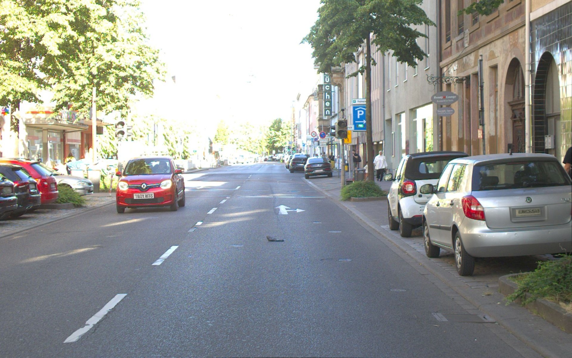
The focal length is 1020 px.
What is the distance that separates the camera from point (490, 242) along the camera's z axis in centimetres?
1233

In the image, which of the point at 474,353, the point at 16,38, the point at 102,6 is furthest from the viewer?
the point at 16,38

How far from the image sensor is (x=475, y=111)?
3336 centimetres

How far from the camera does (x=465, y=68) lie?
3496cm

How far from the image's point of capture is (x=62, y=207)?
2969 cm

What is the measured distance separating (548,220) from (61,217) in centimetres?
1550

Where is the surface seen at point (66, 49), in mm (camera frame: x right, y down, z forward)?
(-5915, -3415, 27794)

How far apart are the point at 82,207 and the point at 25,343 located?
71.6ft

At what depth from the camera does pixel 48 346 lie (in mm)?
8146

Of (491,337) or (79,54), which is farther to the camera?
(79,54)

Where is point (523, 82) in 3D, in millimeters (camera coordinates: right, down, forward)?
(6504, -2500, 27696)

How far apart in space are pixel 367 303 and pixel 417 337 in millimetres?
1906

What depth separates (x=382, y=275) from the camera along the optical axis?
13.2m

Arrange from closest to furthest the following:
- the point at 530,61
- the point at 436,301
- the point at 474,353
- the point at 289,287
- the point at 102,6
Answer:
the point at 474,353 < the point at 436,301 < the point at 289,287 < the point at 530,61 < the point at 102,6

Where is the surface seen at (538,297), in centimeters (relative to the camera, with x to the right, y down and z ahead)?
(248, 118, 996)

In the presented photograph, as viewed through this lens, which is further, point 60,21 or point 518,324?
point 60,21

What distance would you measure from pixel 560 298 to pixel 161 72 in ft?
155

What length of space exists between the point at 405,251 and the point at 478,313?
6306 millimetres

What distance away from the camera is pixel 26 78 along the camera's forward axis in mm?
28444

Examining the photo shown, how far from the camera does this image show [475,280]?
12.4 metres

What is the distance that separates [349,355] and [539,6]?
1874 centimetres

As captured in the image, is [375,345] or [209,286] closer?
[375,345]

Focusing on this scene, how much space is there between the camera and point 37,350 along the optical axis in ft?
26.5
